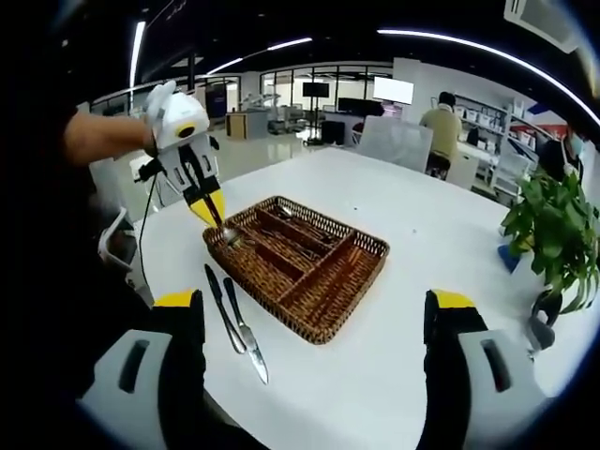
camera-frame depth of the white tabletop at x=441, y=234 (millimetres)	517
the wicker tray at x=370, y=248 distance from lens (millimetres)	433
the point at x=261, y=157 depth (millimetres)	3664
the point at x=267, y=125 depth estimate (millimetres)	5096
